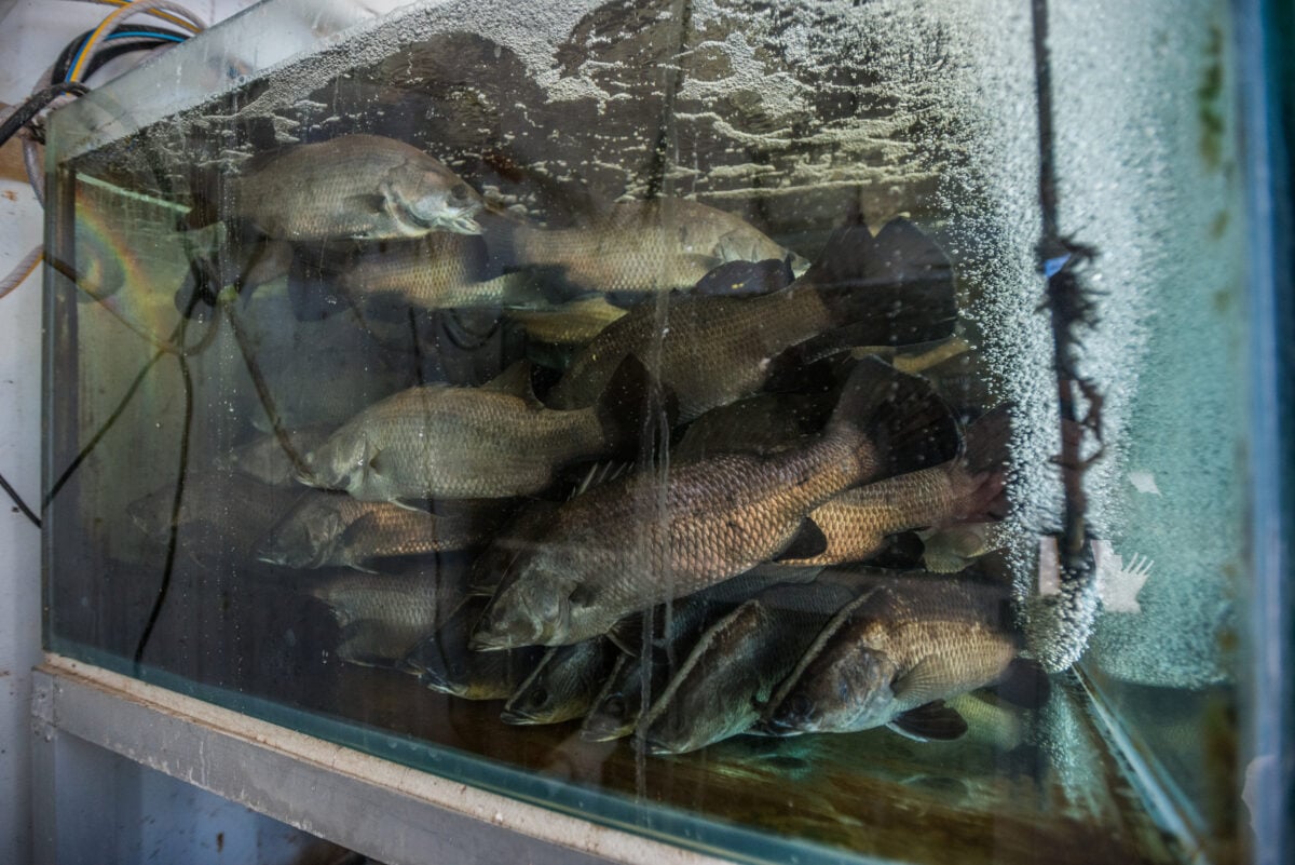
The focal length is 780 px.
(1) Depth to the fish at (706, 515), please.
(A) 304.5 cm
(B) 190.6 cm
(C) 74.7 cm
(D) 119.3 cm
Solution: C
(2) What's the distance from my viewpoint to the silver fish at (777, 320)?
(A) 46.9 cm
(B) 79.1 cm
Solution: B
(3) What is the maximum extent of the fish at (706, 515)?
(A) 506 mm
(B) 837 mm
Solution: A
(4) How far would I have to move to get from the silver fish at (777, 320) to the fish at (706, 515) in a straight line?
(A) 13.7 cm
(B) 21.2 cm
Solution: B
